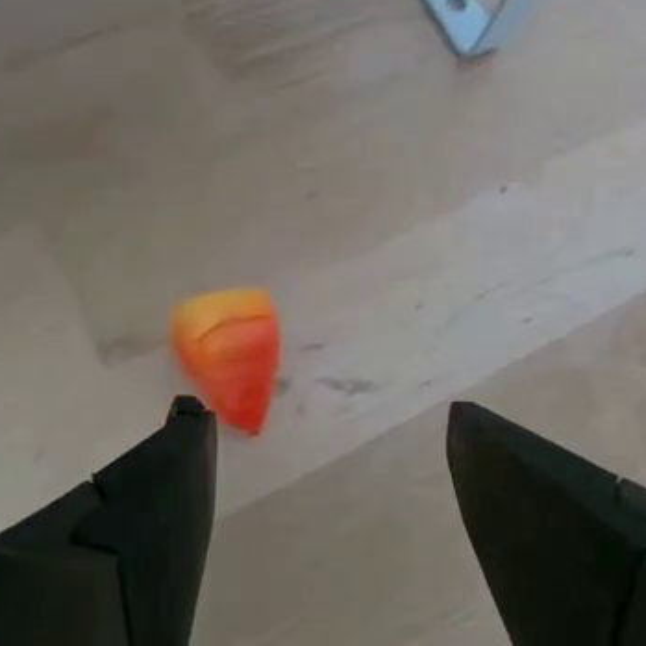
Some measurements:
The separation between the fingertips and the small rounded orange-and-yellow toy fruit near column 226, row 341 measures 3.6 cm.
